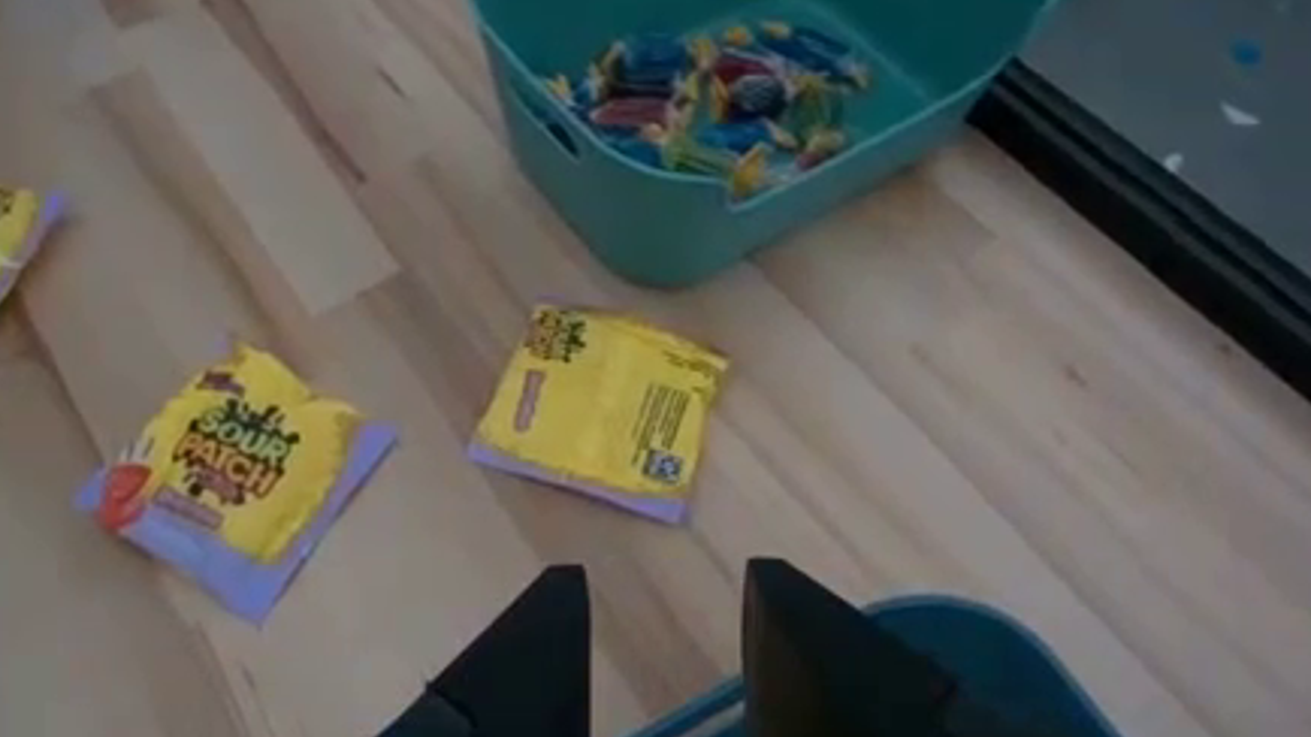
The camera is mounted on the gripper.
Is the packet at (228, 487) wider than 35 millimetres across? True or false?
true
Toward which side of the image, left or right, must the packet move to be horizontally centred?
right
